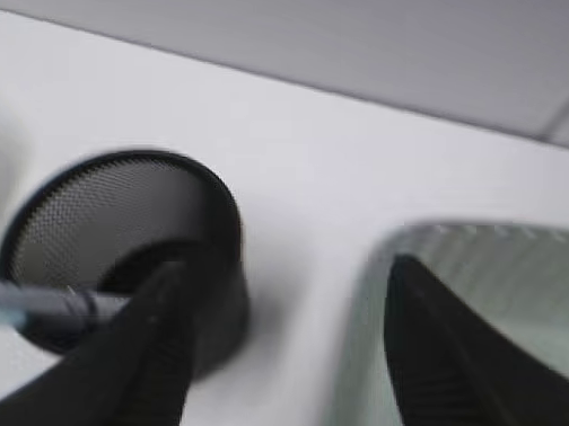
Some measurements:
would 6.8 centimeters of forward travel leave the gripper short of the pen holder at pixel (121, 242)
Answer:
Yes
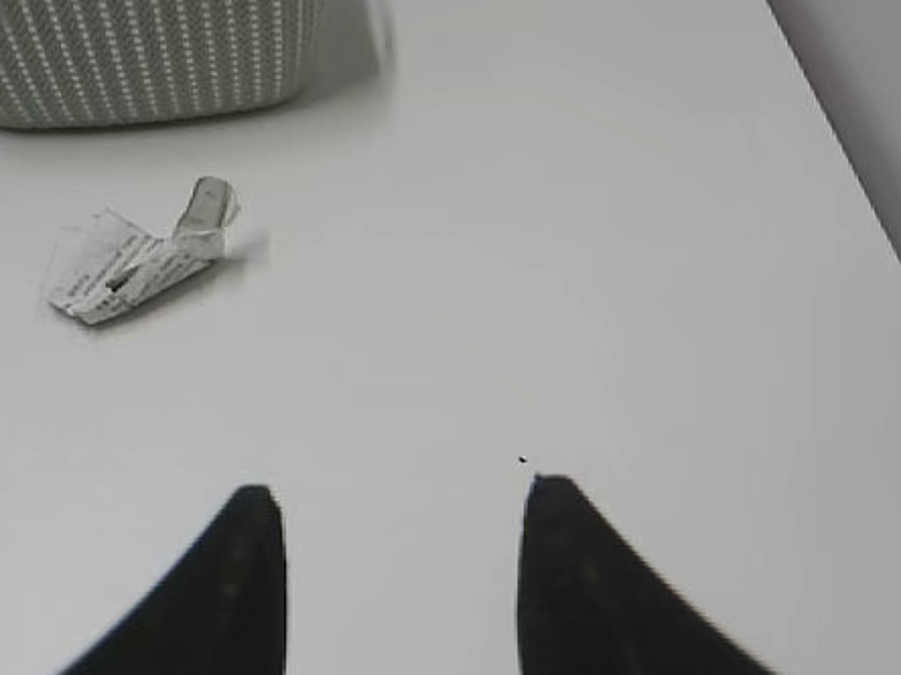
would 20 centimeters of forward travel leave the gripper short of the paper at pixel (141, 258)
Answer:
Yes
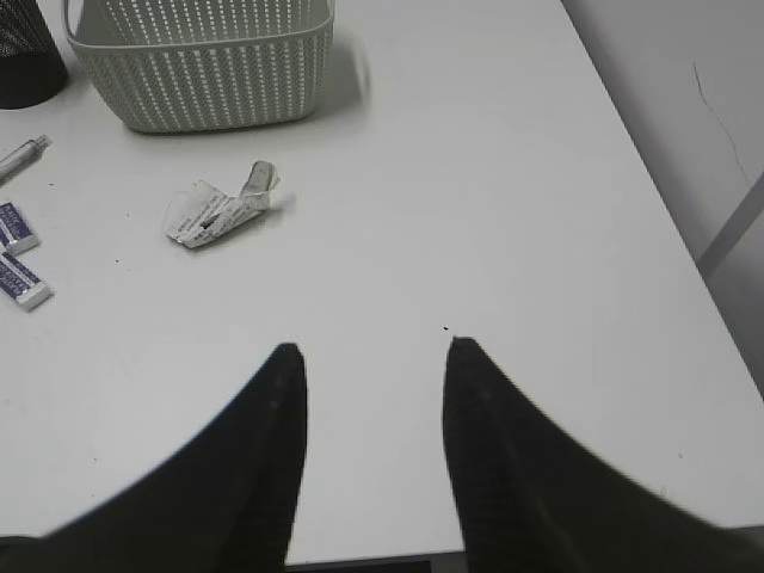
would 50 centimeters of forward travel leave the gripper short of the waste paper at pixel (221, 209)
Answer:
No
